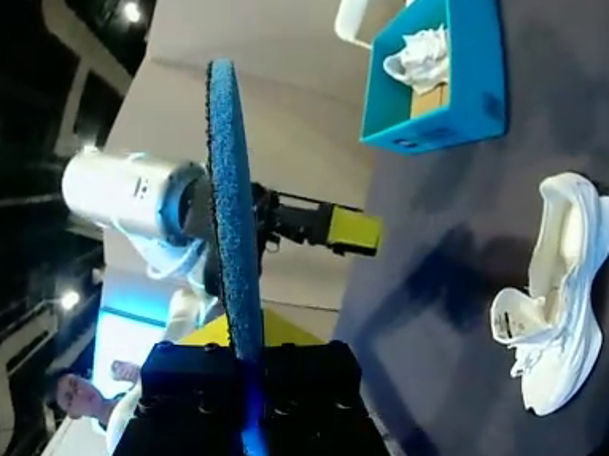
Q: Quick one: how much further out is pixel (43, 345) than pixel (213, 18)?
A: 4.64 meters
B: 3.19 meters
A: B: 3.19 meters
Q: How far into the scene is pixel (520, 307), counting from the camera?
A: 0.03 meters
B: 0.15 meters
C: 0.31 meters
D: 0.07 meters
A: C: 0.31 meters
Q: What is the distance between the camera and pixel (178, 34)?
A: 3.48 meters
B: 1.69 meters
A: B: 1.69 meters
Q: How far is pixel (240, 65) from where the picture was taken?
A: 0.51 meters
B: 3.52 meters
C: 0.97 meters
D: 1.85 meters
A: D: 1.85 meters
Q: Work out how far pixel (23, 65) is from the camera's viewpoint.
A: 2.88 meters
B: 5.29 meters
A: A: 2.88 meters
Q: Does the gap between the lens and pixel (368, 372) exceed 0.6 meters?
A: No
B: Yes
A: B: Yes
